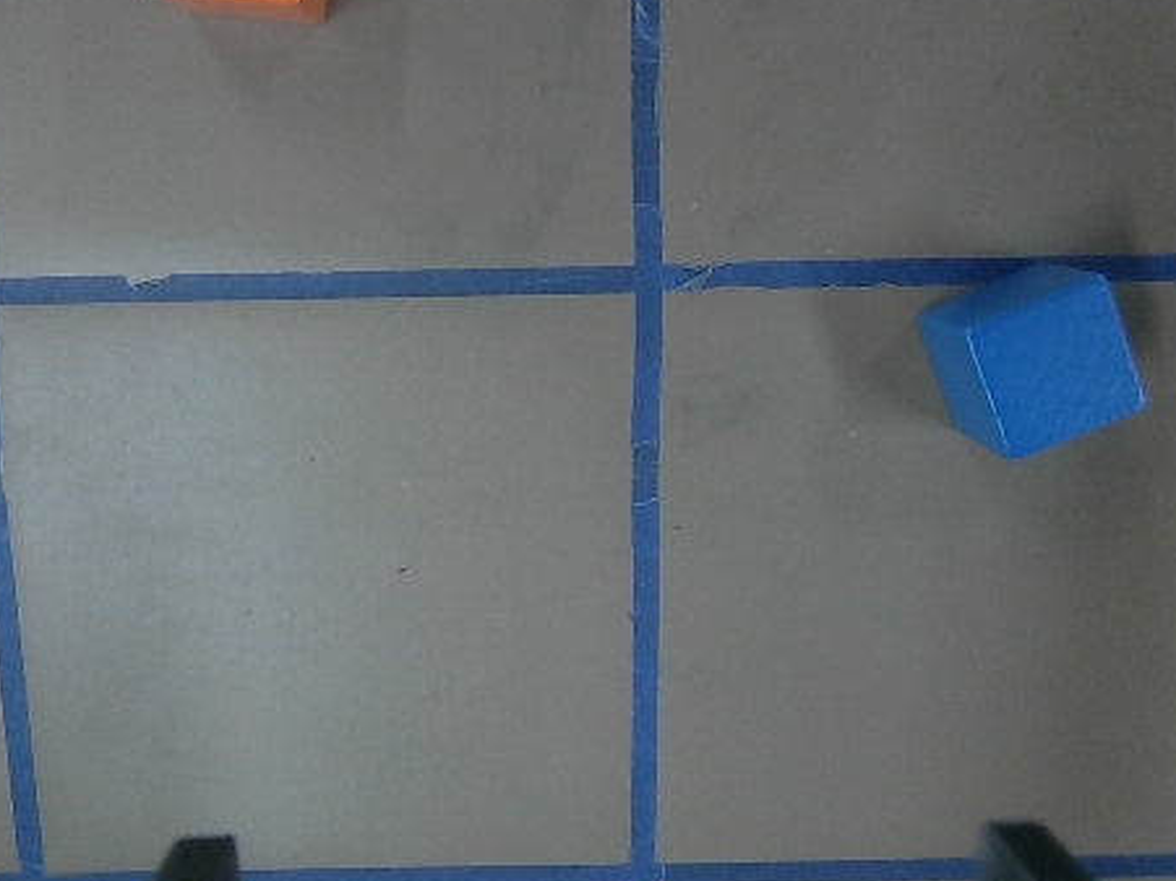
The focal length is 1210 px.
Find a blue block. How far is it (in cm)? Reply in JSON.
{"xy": [1036, 368], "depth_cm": 39.5}
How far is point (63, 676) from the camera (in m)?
0.468
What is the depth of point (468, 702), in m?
0.470
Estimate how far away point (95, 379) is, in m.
0.447
